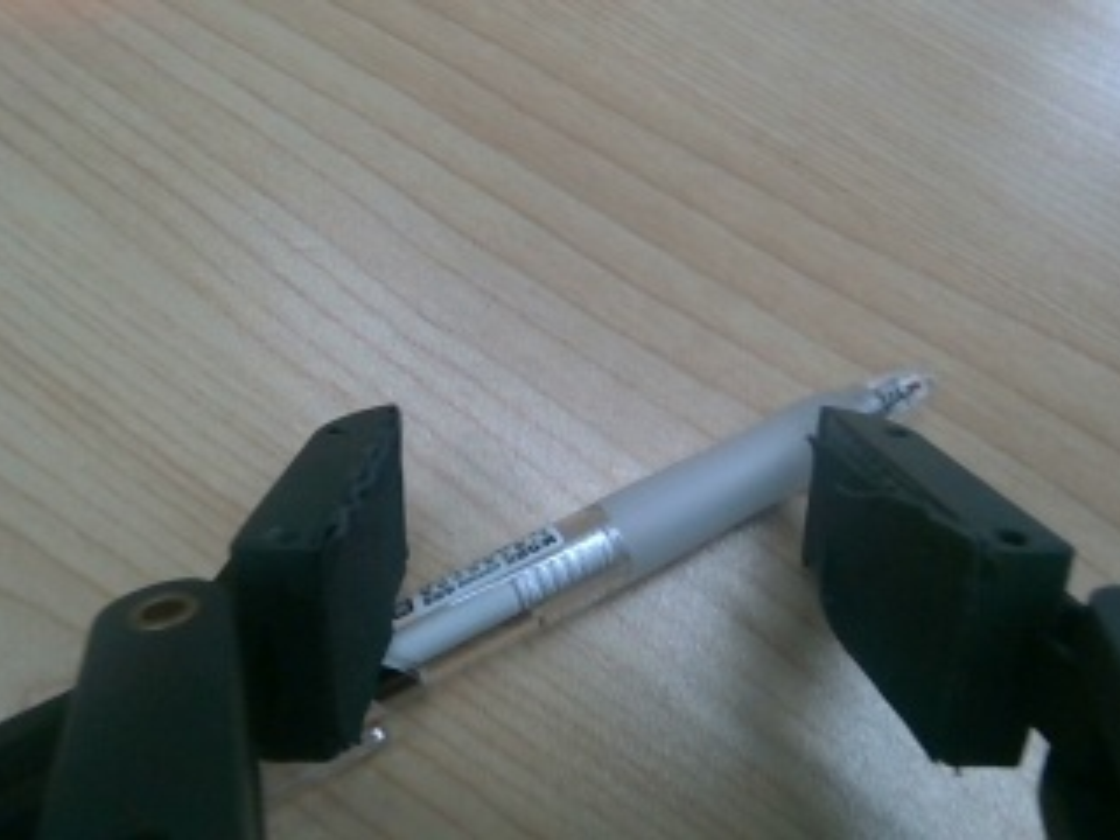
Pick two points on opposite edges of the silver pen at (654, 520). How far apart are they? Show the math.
Physical size ~ 1.2 cm
Endpoints: (635, 481), (675, 562)
Size in pixels = sqrt((675 - 635)**2 + (562 - 481)**2) = 90 px
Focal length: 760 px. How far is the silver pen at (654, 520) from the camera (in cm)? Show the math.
Distance = focal length * physical size / size in pixels = 760 * 1.2 / 90 = 10.1 cm
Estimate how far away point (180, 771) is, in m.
0.049
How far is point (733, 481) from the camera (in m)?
0.103
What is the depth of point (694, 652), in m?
0.102
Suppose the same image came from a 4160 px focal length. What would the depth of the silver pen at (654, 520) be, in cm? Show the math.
Distance = focal length * physical size / size in pixels = 4160 * 1.2 / 90 = 55.5 cm
